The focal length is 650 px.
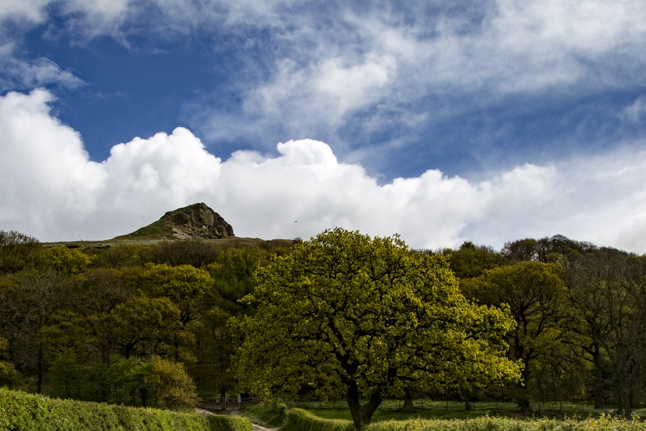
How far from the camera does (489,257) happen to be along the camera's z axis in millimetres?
78386

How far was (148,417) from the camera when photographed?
577 inches

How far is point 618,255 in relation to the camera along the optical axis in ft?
175

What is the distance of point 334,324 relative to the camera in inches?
1099

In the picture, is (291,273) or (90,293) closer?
(291,273)

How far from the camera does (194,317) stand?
216 ft

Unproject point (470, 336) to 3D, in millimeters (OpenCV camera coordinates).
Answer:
(6540, 5498, 29295)

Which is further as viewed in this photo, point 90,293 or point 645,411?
point 90,293

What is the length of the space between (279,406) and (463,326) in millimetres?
31698

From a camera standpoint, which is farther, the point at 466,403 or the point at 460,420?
the point at 466,403

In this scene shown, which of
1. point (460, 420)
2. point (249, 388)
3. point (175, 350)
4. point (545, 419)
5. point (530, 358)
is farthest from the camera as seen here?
point (175, 350)

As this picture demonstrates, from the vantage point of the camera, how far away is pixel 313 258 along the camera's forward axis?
96.6 feet

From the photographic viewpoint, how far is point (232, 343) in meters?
59.9

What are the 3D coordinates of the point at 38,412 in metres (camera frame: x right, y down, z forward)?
(-3.99, 2.77, 8.71)

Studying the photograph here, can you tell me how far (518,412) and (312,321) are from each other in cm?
2476

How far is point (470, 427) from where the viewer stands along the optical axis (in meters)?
13.3

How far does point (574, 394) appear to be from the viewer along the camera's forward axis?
4675 centimetres

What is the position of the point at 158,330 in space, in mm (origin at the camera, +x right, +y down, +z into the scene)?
(-14474, 10204, 55631)

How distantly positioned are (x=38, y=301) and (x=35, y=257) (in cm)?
2015

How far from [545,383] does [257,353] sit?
81.7 feet

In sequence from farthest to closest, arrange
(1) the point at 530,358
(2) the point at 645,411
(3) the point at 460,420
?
(1) the point at 530,358
(2) the point at 645,411
(3) the point at 460,420

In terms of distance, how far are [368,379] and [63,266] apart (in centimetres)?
5681

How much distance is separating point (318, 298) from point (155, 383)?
19890mm
